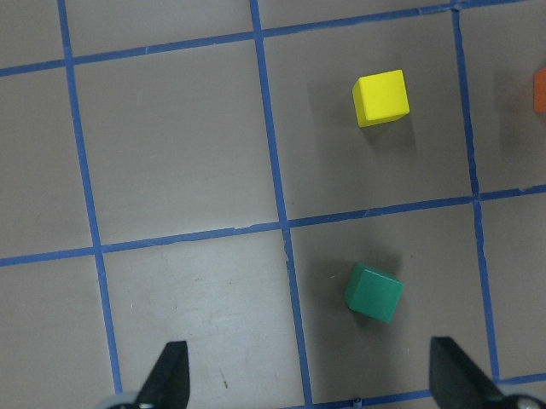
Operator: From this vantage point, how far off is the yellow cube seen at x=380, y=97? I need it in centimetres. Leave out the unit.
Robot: 43.9
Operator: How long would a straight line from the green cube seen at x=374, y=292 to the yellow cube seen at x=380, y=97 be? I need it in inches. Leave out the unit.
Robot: 8.6
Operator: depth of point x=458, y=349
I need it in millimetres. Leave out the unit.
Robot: 133
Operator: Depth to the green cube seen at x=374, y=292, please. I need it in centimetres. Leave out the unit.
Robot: 44.6
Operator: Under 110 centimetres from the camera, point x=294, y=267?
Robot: yes
